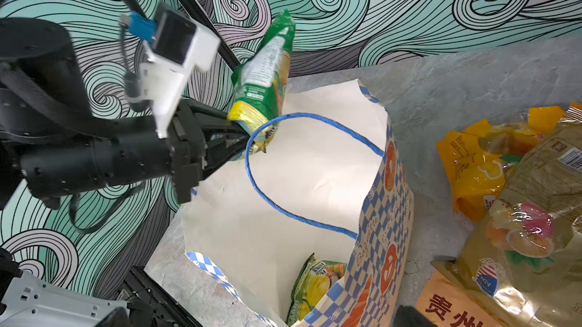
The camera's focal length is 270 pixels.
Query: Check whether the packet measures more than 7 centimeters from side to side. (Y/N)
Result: N.
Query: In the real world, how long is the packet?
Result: Taking its longest dimension, the packet measures about 10.8 centimeters.
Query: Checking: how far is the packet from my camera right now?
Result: The photo places the packet at a depth of 27.2 centimeters.
